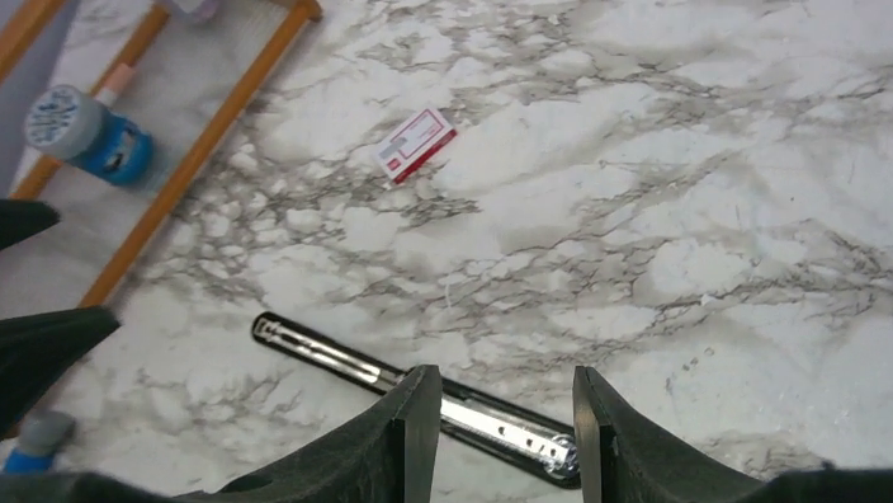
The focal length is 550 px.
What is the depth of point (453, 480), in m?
0.40
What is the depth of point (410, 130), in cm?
47.2
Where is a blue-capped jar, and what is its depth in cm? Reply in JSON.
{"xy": [75, 130], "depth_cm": 46.9}
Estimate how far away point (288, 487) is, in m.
0.07
